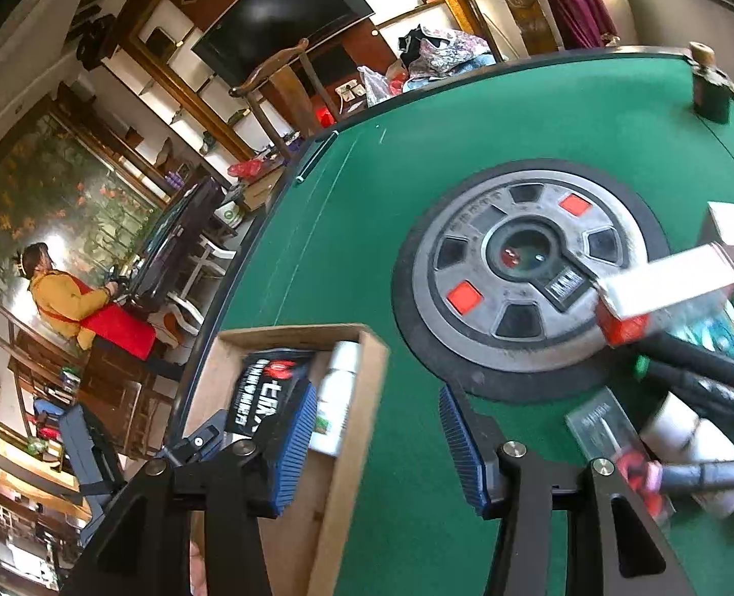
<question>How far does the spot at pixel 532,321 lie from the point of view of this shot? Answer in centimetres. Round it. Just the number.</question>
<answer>19</answer>
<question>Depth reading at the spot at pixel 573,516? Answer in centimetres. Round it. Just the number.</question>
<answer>6</answer>
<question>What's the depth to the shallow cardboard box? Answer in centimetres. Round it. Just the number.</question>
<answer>21</answer>
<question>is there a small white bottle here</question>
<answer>Yes.</answer>
